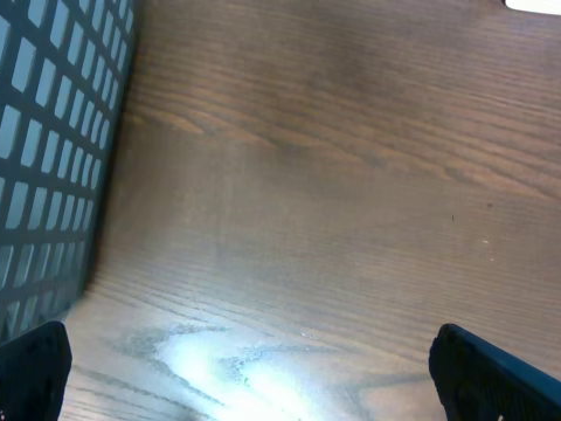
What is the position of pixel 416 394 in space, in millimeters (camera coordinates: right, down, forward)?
(128, 174, 368)

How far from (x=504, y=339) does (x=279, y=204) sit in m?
0.248

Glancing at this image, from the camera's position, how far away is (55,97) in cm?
21.9

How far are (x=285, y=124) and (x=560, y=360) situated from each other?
1.125ft

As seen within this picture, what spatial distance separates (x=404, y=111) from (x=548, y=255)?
195mm

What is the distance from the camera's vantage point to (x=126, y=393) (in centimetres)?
35.5

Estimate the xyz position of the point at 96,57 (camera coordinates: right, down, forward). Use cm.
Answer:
(-13.7, -11.4, 27.1)

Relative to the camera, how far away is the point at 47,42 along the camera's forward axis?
0.657 feet

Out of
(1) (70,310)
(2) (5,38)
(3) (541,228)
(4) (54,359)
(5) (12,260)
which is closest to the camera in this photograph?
(4) (54,359)

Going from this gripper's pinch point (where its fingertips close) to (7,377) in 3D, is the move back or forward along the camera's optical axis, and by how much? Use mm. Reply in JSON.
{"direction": "back", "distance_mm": 24}

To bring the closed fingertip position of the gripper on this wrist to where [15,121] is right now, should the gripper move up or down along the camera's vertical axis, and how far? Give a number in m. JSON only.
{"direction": "up", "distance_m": 0.080}

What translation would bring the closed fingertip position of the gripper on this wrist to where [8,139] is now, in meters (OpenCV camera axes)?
(-0.128, -0.070, 0.085)

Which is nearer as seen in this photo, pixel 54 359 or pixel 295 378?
pixel 54 359

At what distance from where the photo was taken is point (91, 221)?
33.5 cm

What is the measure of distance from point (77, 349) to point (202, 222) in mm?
175

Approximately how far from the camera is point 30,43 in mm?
185

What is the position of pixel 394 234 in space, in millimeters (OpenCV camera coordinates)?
(110, 23, 379)

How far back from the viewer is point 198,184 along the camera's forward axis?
374mm

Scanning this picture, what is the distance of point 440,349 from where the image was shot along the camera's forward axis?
0.096 m

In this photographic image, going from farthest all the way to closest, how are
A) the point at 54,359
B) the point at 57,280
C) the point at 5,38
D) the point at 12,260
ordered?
1. the point at 57,280
2. the point at 12,260
3. the point at 5,38
4. the point at 54,359

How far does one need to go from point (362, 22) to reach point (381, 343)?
0.320 m

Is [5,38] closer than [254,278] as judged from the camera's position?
Yes

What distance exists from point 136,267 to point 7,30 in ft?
0.800

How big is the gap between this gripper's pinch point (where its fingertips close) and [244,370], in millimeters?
294

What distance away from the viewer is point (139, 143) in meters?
0.374

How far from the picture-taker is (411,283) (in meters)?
0.377
